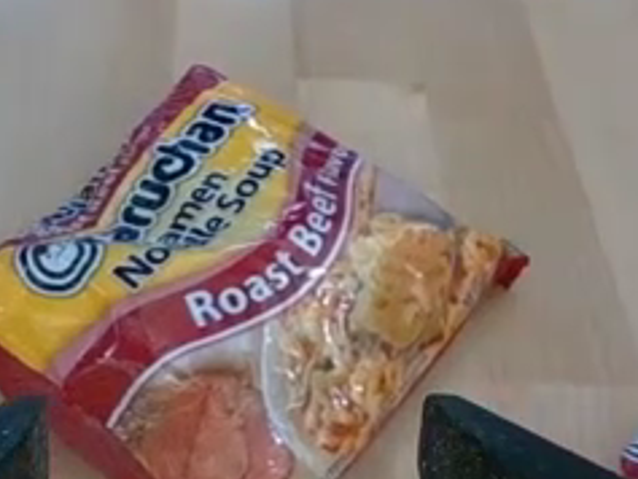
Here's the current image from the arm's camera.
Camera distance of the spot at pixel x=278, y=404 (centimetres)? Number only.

21.7

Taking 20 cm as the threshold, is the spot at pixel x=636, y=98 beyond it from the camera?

Yes

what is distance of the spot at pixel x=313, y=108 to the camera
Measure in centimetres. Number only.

33.3

